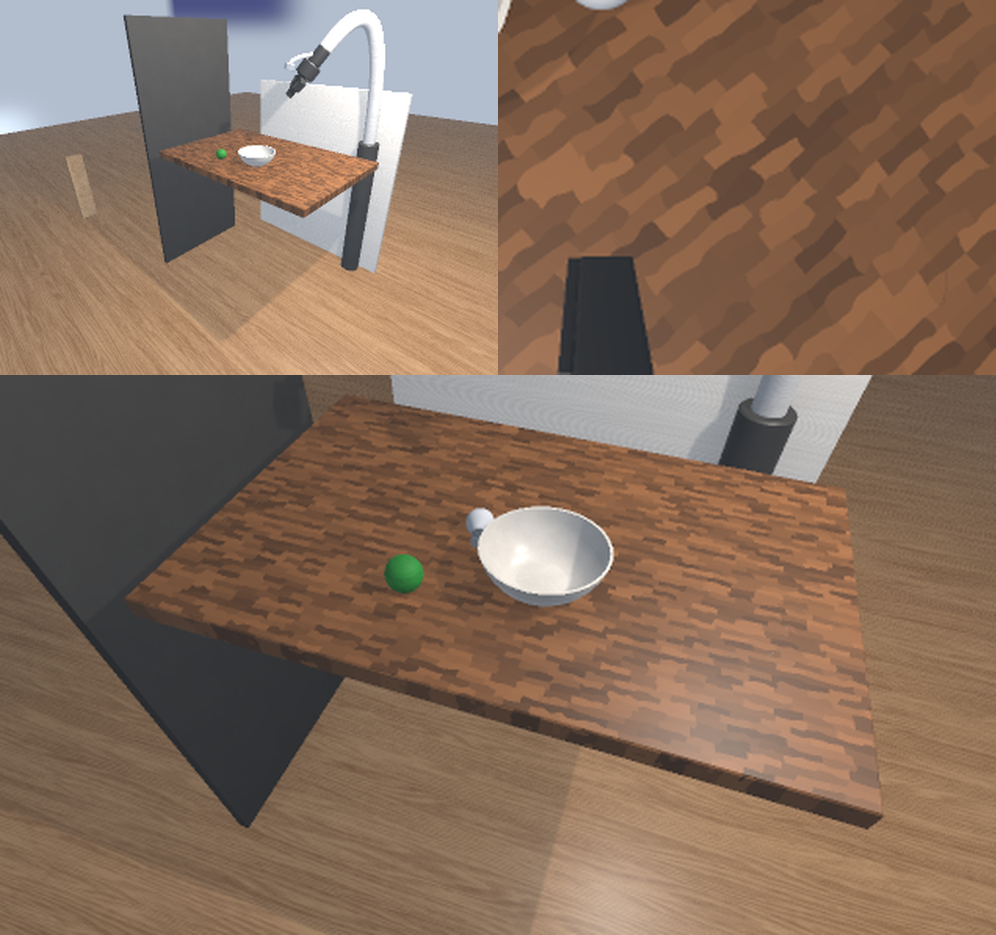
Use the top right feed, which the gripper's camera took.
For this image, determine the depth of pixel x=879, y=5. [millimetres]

around 395 mm

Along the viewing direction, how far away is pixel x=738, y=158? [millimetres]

around 361 mm

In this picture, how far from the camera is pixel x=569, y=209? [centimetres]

around 33.4 cm

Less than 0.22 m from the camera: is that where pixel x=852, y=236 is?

no

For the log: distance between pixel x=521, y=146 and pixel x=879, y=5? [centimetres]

around 18.4 cm

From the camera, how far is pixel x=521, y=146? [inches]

around 13.0 in

